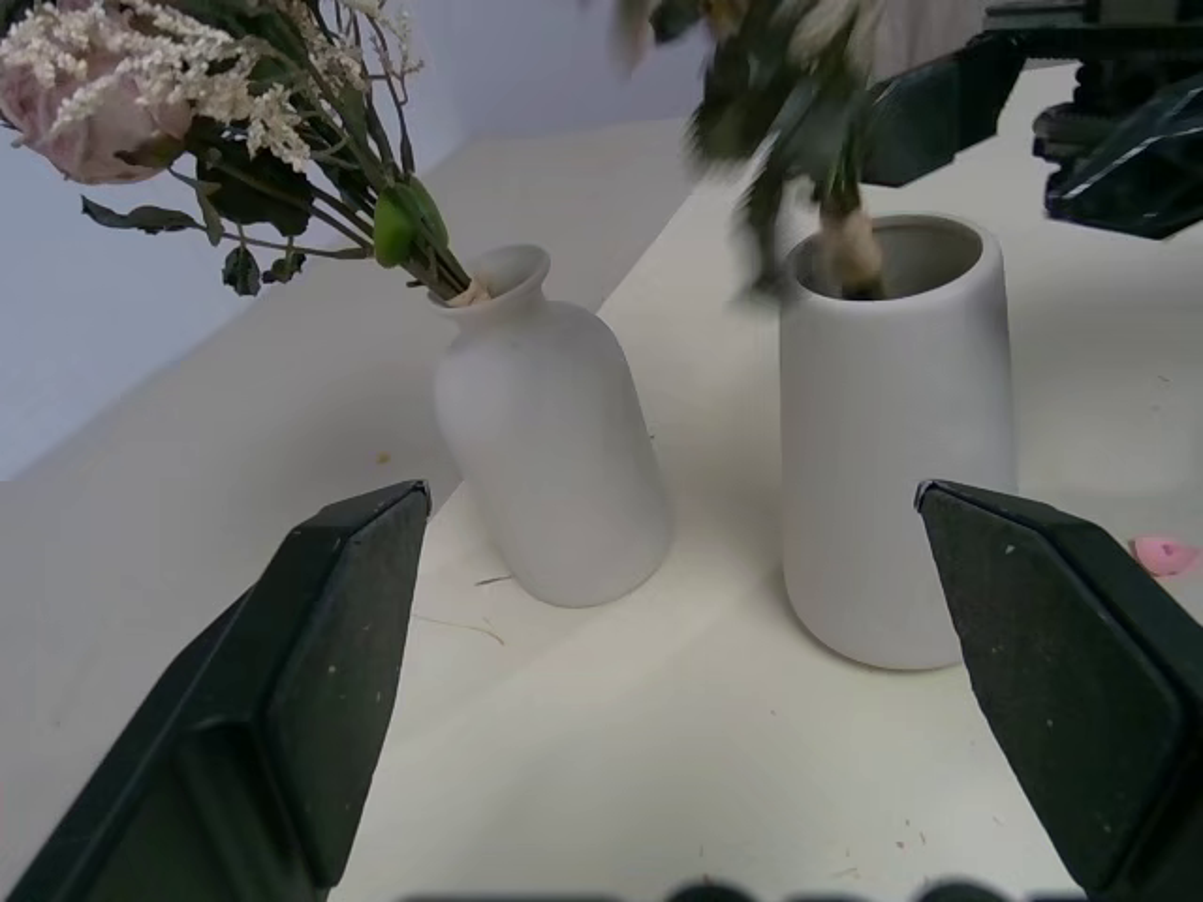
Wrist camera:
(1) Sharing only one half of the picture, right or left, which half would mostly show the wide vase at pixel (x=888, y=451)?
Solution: right
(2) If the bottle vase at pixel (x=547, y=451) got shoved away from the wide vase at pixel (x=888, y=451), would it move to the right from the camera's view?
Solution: no
